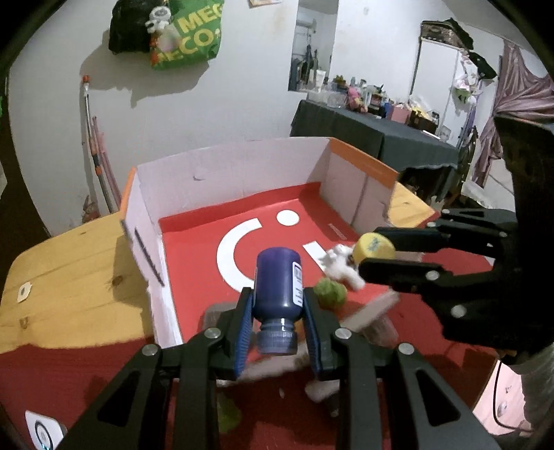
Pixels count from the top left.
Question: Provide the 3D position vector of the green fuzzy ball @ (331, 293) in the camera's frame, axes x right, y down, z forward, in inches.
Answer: (2.1, 2.0, 7.8)

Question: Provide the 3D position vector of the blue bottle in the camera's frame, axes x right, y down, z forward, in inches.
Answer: (0.0, 0.8, 4.1)

